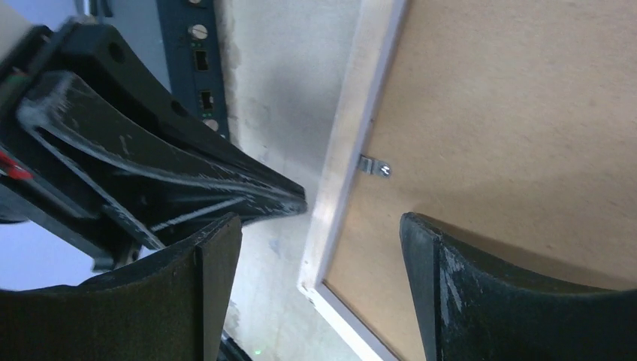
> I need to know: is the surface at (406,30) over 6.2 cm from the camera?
Yes.
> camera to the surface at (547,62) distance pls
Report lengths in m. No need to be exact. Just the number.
0.10
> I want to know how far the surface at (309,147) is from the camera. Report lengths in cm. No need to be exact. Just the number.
21
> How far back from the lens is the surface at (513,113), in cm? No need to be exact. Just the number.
11
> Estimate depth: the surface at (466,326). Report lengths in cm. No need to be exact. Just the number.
8
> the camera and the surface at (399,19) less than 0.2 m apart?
Yes.
